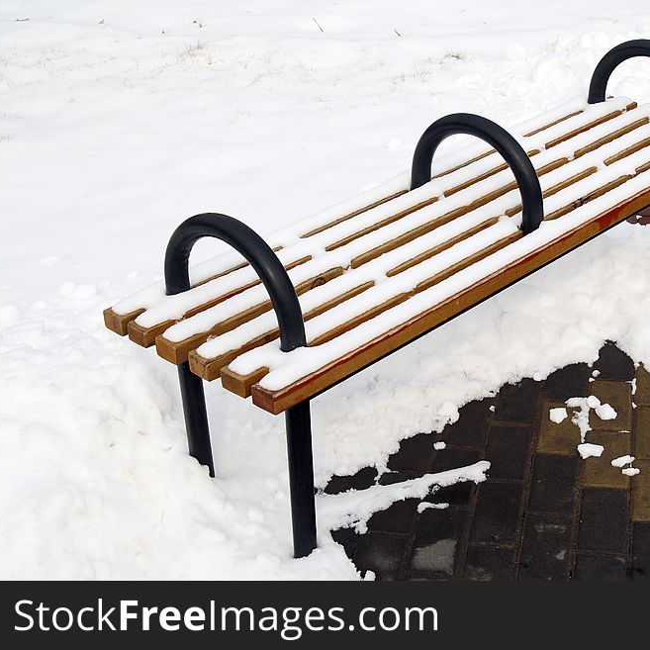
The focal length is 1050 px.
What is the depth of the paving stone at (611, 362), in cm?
395.9
